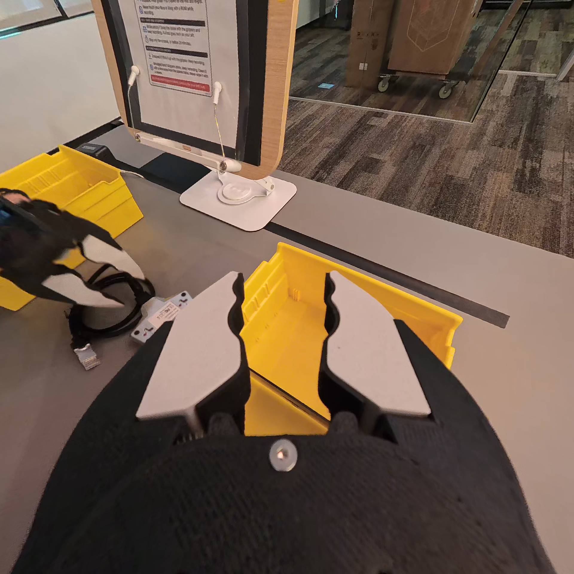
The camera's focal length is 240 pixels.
Camera-wise, pixel (x=96, y=3) or pixel (x=182, y=182), which is closer?
pixel (x=96, y=3)

For my depth test, please say which of pixel (x=546, y=503) and pixel (x=156, y=411) is the farther object.
pixel (x=546, y=503)

Pixel (x=253, y=104) and pixel (x=377, y=416): which of them is farther from the lens?
pixel (x=253, y=104)

Guess how far pixel (x=140, y=20) is from the lens. In cm, please. Number only.
31.7

So how far is pixel (x=156, y=411) from pixel (x=140, y=20) in cm? Number only.
48.7

What's the 3D distance pixel (x=253, y=104) to pixel (x=182, y=182) in cm? Number only.
35.0

